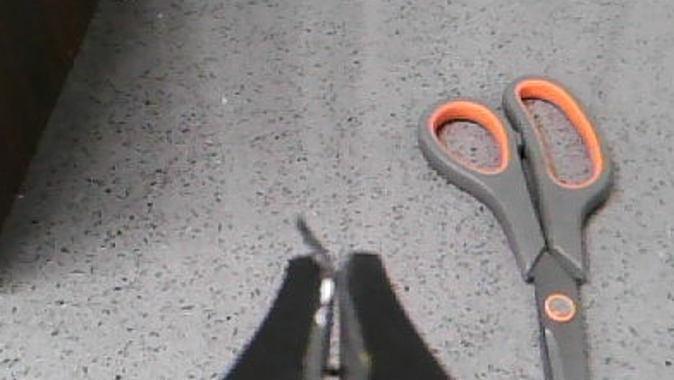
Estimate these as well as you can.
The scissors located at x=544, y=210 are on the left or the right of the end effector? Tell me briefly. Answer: The scissors located at x=544, y=210? right.
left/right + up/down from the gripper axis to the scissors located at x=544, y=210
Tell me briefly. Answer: Go 82 millimeters right and 92 millimeters down.
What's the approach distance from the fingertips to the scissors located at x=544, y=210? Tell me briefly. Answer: Approximately 194 millimeters.
